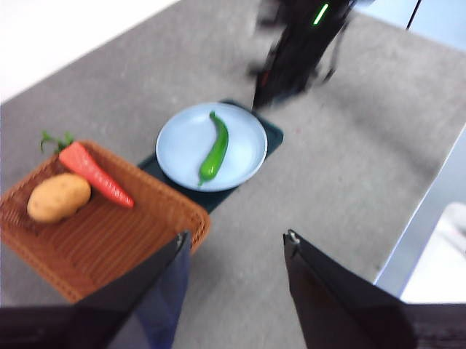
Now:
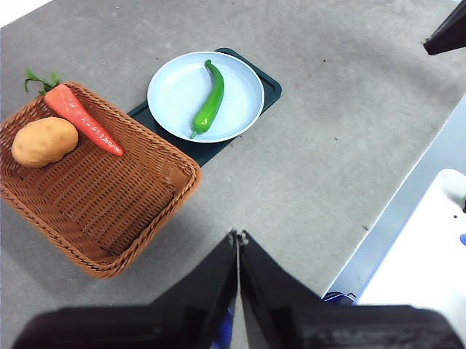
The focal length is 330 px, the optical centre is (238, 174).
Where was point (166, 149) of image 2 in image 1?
[175, 199]
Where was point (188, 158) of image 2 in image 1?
[196, 206]
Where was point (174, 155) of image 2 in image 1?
[183, 204]
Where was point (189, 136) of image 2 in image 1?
[197, 184]
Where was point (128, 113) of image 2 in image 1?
[138, 166]
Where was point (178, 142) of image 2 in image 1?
[186, 191]
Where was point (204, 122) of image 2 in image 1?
[210, 171]
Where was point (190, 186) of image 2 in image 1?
[199, 233]
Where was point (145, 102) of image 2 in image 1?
[153, 154]
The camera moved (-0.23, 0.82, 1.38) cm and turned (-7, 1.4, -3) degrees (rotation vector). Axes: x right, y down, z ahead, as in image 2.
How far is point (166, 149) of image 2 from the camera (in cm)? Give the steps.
Same point in image 1: (175, 199)
Lens distortion: small
Corrected for the turn = (175, 199) rotated by (7, -1.4, 3) degrees = (167, 155)
Shift in y = 155 - 149 = 6 px, too small to triangulate
Depth ≈ 48.3 cm
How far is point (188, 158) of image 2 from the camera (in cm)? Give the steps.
Same point in image 1: (196, 206)
Lens distortion: small
Corrected for the turn = (196, 206) rotated by (7, -1.4, 3) degrees = (187, 163)
Shift in y = 163 - 158 = 5 px, too small to triangulate
Depth ≈ 48.3 cm
